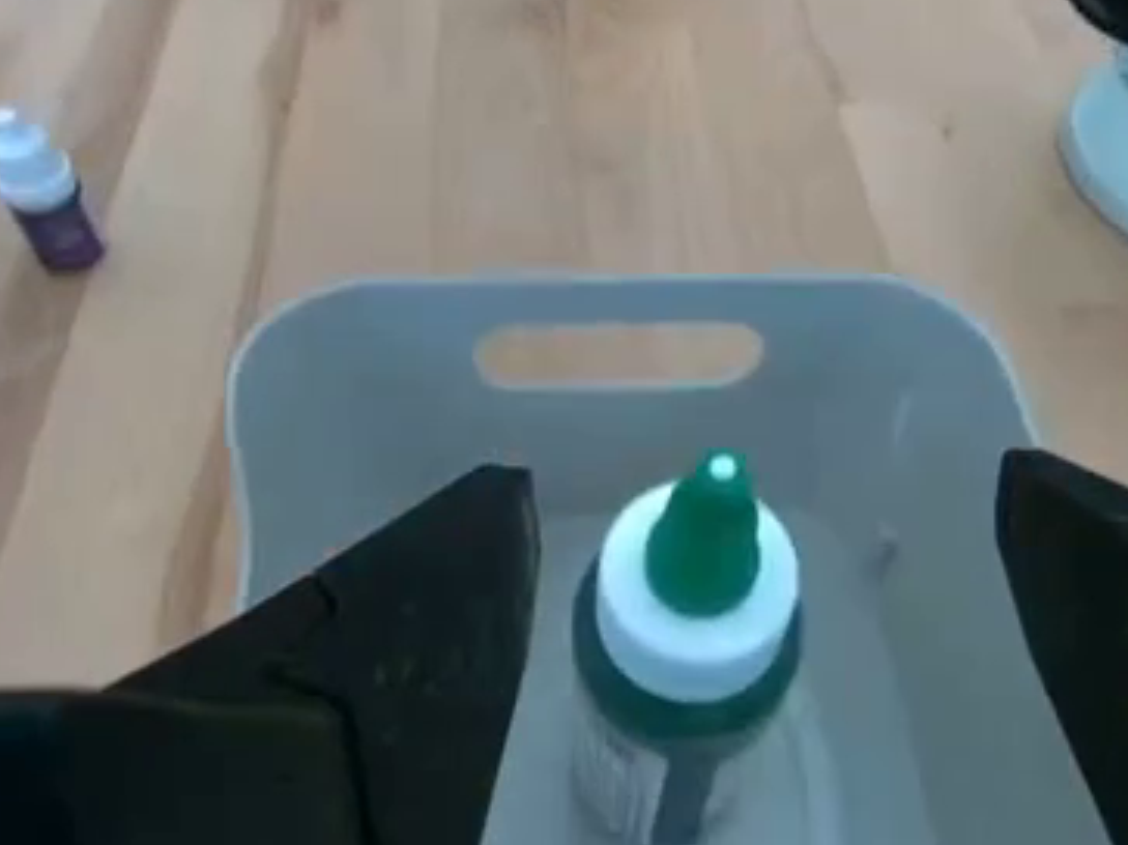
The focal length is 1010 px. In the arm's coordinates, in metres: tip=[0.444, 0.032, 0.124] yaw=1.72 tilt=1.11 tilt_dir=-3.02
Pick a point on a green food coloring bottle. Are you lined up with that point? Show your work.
Green food coloring bottle: at (688, 638)
Spot straight below the gripper: (756, 569)
Gap right in the image: about -0.007 m
Gap up in the image: about -0.004 m
Image right, in the arm's axes = (cos(yaw), sin(yaw)) = (cos(1.72), sin(1.72)) = (-0.149, 0.989)
Image up, in the arm's axes = (-sin(yaw), cos(yaw)) = (-0.989, -0.149)
Move = gap right * image right + gap up * image up = -0.007 * (-0.149, 0.989) + (-0.004) * (-0.989, -0.149) = (0.005, -0.006) m
New position = tip + move = (0.444, 0.032) + (0.005, -0.006) = (0.449, 0.026) m
Distance to move = sqrt(0.005^2 + (-0.006)^2) = 0.008 m
Lined up (within 0.02 m)? 0.008 < 0.02, so yes
